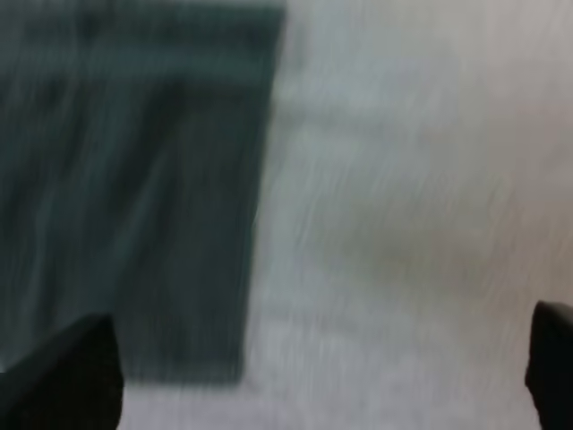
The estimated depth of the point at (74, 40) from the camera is fifteen inches.
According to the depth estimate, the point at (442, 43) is fourteen inches from the camera.
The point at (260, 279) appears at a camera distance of fourteen inches.
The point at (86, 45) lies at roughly fifteen inches from the camera.
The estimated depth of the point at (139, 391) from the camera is fourteen inches.
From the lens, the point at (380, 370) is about thirteen inches away.
